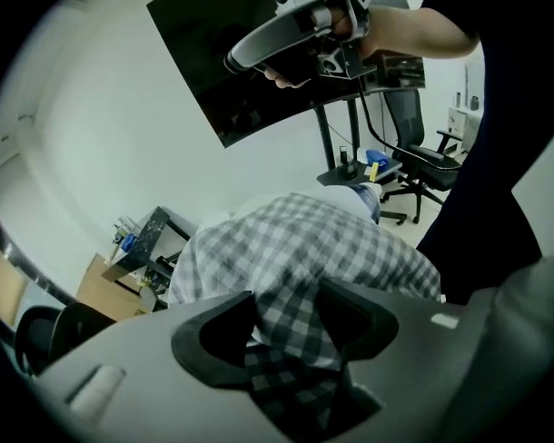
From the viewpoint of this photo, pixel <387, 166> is 583 mm away.
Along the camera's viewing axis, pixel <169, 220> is 1079 mm out.
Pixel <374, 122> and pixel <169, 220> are 1939 mm apart.
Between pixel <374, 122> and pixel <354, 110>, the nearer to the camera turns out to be pixel <354, 110>.
